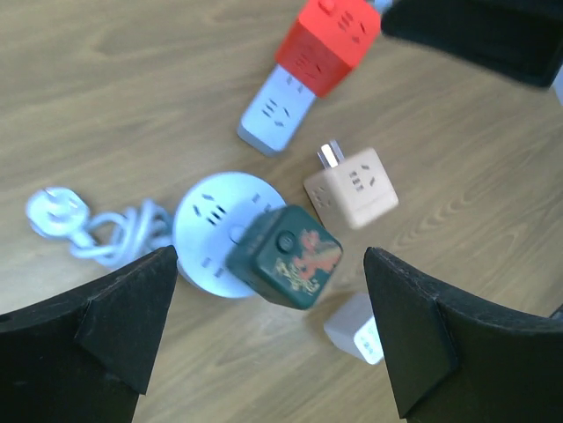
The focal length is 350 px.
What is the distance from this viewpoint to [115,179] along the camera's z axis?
0.908ft

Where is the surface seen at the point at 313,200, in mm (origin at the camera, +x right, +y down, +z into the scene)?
(28, -15, 324)

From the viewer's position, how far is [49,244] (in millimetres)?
255

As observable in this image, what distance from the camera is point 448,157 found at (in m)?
0.41

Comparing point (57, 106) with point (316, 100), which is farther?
point (316, 100)

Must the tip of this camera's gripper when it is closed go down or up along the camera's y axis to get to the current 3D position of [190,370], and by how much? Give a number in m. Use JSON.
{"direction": "down", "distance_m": 0.110}

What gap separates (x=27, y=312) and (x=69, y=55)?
271 mm

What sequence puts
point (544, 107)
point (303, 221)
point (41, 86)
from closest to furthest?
point (303, 221)
point (41, 86)
point (544, 107)

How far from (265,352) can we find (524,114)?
1.522 feet

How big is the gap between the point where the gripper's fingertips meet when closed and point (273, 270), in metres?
0.08

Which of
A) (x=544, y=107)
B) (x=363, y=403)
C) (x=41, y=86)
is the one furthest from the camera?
(x=544, y=107)

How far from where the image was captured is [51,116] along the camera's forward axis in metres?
0.27

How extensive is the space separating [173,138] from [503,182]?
40.3 cm

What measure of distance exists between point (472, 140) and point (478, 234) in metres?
0.12

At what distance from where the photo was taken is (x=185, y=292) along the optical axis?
0.29 metres

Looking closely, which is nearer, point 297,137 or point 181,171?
point 181,171

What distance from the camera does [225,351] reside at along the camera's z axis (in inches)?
11.50

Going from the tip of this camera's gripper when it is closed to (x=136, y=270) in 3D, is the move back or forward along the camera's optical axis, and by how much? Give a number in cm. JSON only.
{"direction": "back", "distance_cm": 3.7}

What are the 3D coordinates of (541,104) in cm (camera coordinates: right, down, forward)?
(36.5, -15.9, 48.3)

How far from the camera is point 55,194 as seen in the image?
0.801 feet

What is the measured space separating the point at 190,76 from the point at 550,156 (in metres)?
0.49

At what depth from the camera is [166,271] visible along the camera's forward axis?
0.14 meters

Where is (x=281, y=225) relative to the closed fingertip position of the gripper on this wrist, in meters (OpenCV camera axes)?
(0.004, -0.010, 0.080)

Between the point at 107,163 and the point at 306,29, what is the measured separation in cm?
18.8

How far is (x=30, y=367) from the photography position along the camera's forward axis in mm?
65

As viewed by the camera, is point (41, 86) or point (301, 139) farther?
point (301, 139)

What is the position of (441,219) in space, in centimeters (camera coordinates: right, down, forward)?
(18.0, 0.4, 39.3)
